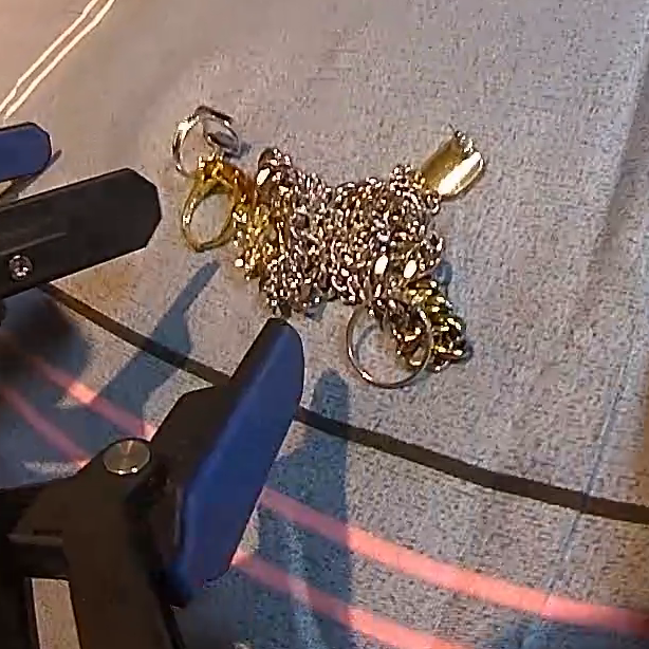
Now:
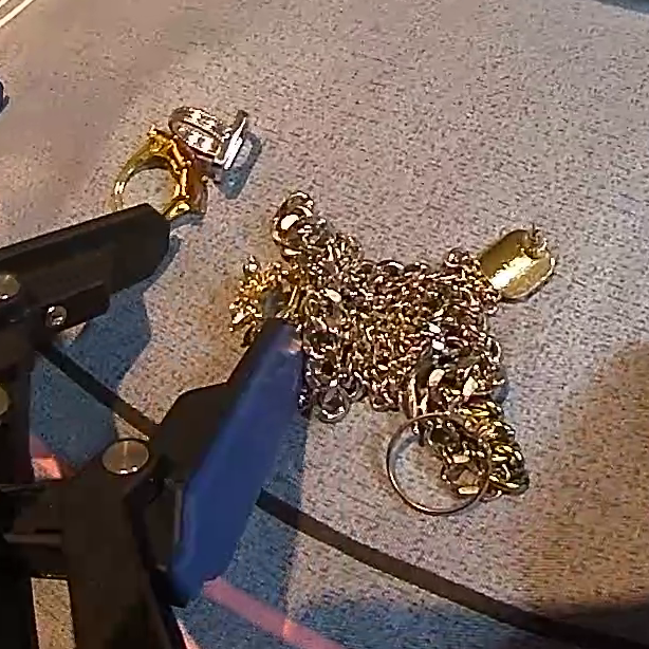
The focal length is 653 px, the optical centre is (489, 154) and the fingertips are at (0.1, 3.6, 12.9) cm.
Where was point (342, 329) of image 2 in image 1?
[311, 243]
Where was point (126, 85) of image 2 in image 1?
[141, 104]
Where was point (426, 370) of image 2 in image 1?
[376, 262]
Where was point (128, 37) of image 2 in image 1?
[140, 67]
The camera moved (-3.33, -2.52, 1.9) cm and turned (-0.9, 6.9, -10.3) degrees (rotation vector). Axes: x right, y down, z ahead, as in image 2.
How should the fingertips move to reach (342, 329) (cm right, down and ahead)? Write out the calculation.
Match in image 1: (311, 243)
Lens distortion: small
With the camera's turn undone = (311, 243) rotated by (0.9, -6.9, 10.3) degrees = (211, 194)
Disparity in y = 194 - 329 = -135 px
Pixels from centre = 194 - 154 = 40 px
Depth = (focal length · move down - pixels from centre · move ahead) / disparity = (653 · (-2.52) - 40 · 1.9) / (-135) = (-1645.56 - 76) / (-135) = -1721.56 / (-135) = 12.8 cm
Right of the camera ≈ -3.0 cm
Down from the camera ≈ 3.6 cm
From the fingertips = (right, down, depth) - fingertips = (-3.0, 3.6, 12.8) - (0.1, 3.6, 12.9) = (-3.1, 0.0, -0.1) cm
Between the fingers? maybe
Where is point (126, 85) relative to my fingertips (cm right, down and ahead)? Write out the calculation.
Match in image 1: (141, 104)
Lens distortion: large, but it has little effect on this depth
With the camera's turn undone = (141, 104) rotated by (0.9, -6.9, 10.3) degrees = (49, 16)
Disparity in x = 49 - 126 = -77 px
Pixels from centre = 49 - 489 = -440 px
Depth = (focal length · move right - pixels from centre · move ahead) / disparity = (653 · (-3.33) - (-440) · 1.9) / (-77) = (-2174.49 - (-836)) / (-77) = -1338.49 / (-77) = 17.4 cm
Right of the camera ≈ -11.0 cm
Down from the camera ≈ -2.1 cm
From the fingertips = (right, down, depth) - fingertips = (-11.0, -2.1, 17.4) - (0.1, 3.6, 12.9) = (-11.1, -5.7, 4.5) cm
Between the fingers? no
